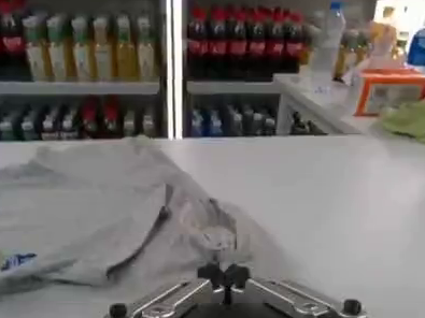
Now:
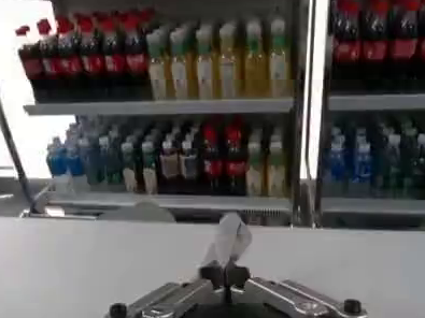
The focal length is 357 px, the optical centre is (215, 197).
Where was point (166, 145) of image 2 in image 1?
[46, 124]
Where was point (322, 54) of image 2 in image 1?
[180, 48]
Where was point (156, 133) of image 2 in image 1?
[34, 114]
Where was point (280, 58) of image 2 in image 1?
[147, 49]
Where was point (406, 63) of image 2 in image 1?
[240, 58]
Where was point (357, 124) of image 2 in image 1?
[212, 107]
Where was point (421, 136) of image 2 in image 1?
[255, 115]
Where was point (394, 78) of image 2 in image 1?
[233, 70]
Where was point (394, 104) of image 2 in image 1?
[234, 89]
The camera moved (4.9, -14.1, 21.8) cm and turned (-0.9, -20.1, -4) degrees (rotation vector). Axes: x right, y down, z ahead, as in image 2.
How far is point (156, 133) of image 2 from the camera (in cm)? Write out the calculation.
In image 1: (34, 114)
Lens distortion: small
Without the rotation = (34, 114) rotated by (0.9, 20.1, 4) degrees = (178, 109)
Shift in y = 109 − 133 = -24 px
Pixels from centre = 109 − 197 = -88 px
Depth = (focal length × move down − pixels from centre × move ahead) / shift = (357 × (-14.1) − (-88) × 21.8) / (-24) = (-5033.7 − (-1918.4)) / (-24) = -3115.3 / (-24) = 129.8 cm
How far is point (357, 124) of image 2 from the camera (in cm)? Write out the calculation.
In image 1: (212, 107)
Lens distortion: small
Without the rotation = (212, 107) rotated by (0.9, 20.1, 4) degrees = (350, 100)
Shift in y = 100 − 124 = -24 px
Pixels from centre = 100 − 197 = -97 px
Depth = (focal length × move down − pixels from centre × move ahead) / shift = (357 × (-14.1) − (-97) × 21.8) / (-24) = (-5033.7 − (-2114.6)) / (-24) = -2919.1 / (-24) = 121.6 cm
